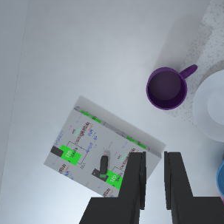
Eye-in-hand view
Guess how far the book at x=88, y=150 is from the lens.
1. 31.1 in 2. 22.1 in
2
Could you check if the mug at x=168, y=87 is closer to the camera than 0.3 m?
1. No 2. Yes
1
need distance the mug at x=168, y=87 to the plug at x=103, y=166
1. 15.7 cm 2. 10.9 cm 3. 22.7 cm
3
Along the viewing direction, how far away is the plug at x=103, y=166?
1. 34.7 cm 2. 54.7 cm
2
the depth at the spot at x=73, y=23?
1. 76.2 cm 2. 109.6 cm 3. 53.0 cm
3
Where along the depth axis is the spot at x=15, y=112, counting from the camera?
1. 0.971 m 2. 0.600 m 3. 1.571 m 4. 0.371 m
2
